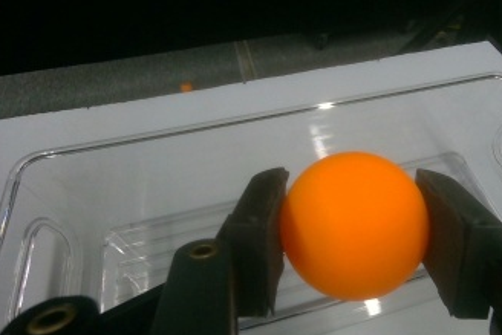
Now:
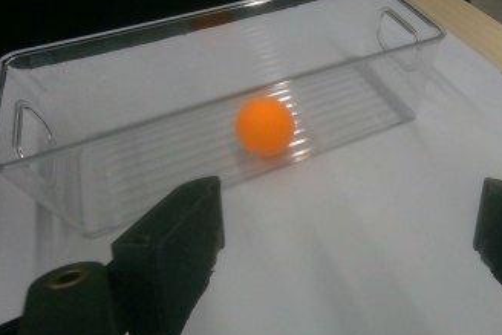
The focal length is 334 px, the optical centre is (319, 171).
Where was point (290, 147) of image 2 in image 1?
hidden
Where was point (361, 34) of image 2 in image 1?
[468, 132]
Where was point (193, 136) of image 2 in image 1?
hidden
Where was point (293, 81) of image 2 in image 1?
hidden
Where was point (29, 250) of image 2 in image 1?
out of view
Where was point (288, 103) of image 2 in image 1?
hidden
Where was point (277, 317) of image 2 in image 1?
out of view
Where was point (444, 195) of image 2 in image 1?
out of view
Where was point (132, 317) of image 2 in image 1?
on the gripper
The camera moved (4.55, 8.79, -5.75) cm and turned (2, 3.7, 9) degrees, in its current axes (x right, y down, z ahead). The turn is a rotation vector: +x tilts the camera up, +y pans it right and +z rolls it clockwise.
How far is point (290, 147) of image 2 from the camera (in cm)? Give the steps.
Match in image 1: hidden, so can't triangulate
Estimated depth ≈ 24.8 cm
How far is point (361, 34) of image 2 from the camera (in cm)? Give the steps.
Match in image 1: (468, 132)
Lens distortion: small
Without the rotation = (468, 132) rotated by (-2, -3.7, -9) degrees = (436, 124)
Shift in y = 124 - 34 = 90 px
Pixels from centre = 124 - 171 = -47 px
Depth = (focal length * move down - pixels from centre * move ahead) / shift = (334 * 8.79 - (-47) * (-5.75)) / 90 = (2935.86 - 270.25) / 90 = 2665.61 / 90 = 29.6 cm
